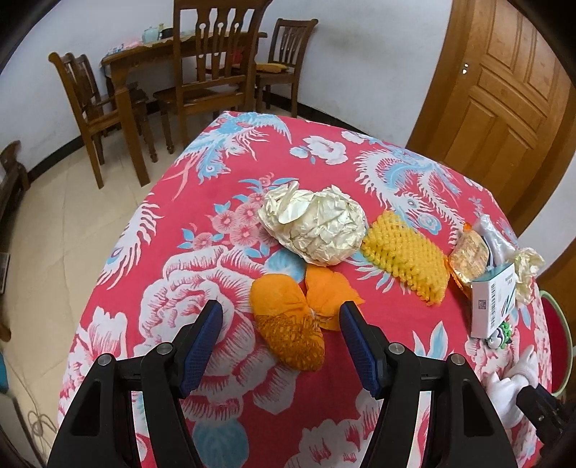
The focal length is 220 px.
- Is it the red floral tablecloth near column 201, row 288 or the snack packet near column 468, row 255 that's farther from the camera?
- The snack packet.
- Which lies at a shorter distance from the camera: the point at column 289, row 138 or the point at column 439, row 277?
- The point at column 439, row 277.
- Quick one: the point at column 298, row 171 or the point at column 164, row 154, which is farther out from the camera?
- The point at column 164, row 154.
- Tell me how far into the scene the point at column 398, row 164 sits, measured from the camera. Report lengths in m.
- Around 0.278 m.
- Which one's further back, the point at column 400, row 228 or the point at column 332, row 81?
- The point at column 332, row 81.
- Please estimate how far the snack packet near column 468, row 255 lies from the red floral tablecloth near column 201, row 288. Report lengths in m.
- Around 0.231 m.
